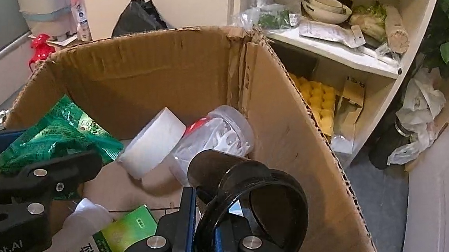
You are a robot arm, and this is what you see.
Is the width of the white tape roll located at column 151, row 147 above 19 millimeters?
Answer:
Yep.
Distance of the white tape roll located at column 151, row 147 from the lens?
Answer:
223 millimeters from the camera.
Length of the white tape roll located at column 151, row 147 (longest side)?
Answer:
Roughly 75 millimeters.
